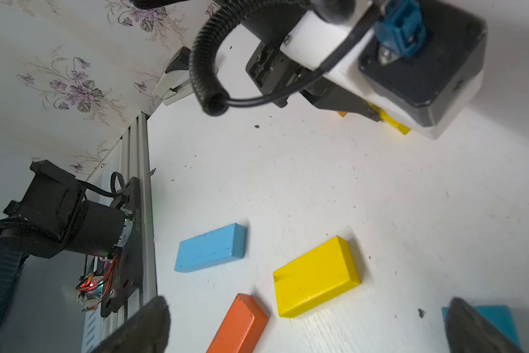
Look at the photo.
Longest side of the yellow block at column 316, row 277 — how long? Don't use digits. six centimetres
